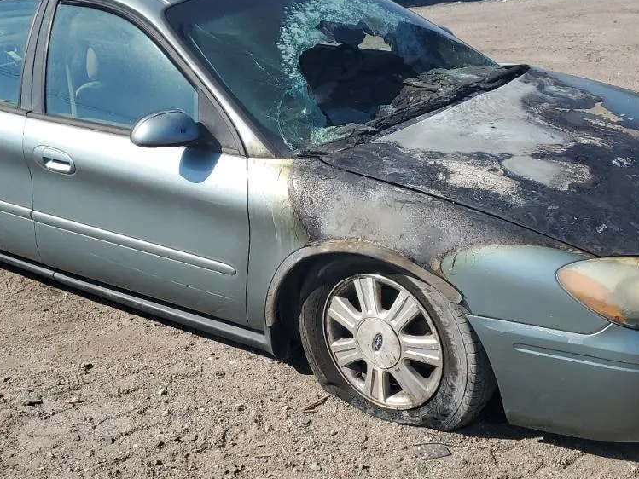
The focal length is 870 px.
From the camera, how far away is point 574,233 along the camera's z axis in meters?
2.68

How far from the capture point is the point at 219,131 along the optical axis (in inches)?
128

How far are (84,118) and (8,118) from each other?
1.52 feet

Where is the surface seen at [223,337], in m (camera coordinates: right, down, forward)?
(-0.38, 0.39, 3.52)

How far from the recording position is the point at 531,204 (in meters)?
2.78

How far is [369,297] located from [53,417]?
4.30ft

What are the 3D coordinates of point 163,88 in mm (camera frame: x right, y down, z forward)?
(-623, -604, 3455)

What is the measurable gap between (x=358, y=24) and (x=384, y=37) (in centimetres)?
13

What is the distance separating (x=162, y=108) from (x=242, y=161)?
0.49 meters

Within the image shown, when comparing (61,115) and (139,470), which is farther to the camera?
(61,115)

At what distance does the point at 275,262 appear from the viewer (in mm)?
3146

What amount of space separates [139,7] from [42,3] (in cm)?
63

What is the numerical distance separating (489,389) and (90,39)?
2.21 m

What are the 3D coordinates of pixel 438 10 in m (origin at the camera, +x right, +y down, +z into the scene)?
(3.13, -6.01, 22.60)

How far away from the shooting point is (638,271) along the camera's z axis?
2597 millimetres

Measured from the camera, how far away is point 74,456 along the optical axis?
3.09 m

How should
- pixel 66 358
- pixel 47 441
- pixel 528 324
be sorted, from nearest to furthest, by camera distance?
pixel 528 324 → pixel 47 441 → pixel 66 358

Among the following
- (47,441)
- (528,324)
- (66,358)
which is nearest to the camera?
(528,324)

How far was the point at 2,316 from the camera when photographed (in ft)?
13.8

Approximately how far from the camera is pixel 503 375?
9.17 feet

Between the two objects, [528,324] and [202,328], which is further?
[202,328]

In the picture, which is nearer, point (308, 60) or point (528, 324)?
point (528, 324)

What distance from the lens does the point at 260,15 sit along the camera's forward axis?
12.1 feet
